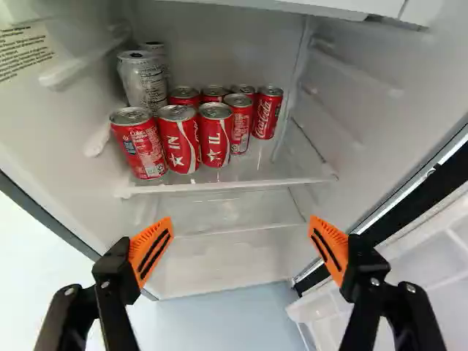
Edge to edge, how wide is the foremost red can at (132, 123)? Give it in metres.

About 0.055 metres

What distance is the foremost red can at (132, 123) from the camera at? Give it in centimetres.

About 22.8 centimetres

